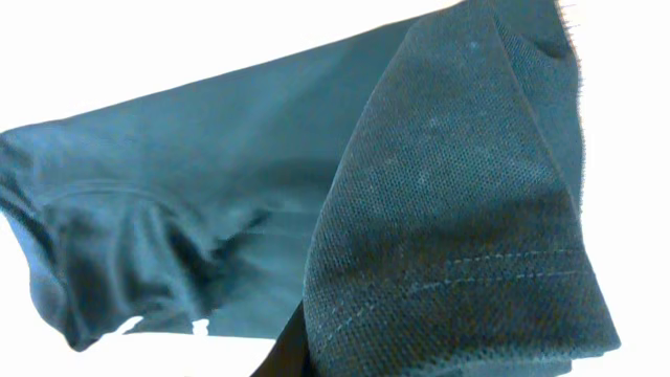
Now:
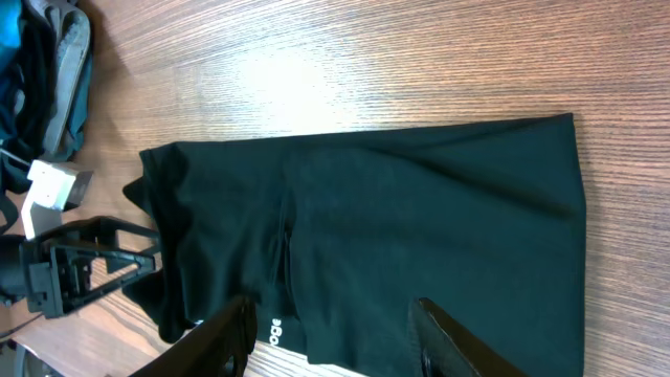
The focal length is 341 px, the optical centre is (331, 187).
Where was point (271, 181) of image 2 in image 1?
[142, 157]
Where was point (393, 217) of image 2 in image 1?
[289, 170]
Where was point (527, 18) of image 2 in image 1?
out of view
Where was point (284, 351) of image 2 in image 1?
[217, 338]
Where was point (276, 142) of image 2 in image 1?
[133, 107]
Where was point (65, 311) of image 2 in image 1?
out of view
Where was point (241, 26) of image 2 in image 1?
out of view
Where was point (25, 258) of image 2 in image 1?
out of view
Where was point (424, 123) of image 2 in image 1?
[299, 46]
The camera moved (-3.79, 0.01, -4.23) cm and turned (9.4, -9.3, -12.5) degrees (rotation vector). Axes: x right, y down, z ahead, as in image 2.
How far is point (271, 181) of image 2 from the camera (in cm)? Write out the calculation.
Same point in image 1: (142, 157)
Lens distortion: small
Corrected for the turn = (142, 157) rotated by (-9.4, 9.3, 12.5) degrees = (214, 182)
Disparity in x = 214 − 271 = -57 px
Pixels from centre = 214 − 331 = -117 px
Depth = (focal length × move right − pixels from centre × move ahead) / disparity = (341 × (-3.79) − (-117) × (-4.23)) / (-57) = (-1292.39 − 494.91) / (-57) = -1787.3 / (-57) = 31.4 cm
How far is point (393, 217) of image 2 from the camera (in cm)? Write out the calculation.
Same point in image 1: (289, 170)
Lens distortion: small
Corrected for the turn = (289, 170) rotated by (-9.4, 9.3, 12.5) degrees = (343, 223)
Disparity in x = 343 − 393 = -50 px
Pixels from centre = 343 − 331 = 12 px
Depth = (focal length × move right − pixels from centre × move ahead) / disparity = (341 × (-3.79) − 12 × (-4.23)) / (-50) = (-1292.39 − (-50.76)) / (-50) = -1241.63 / (-50) = 24.8 cm
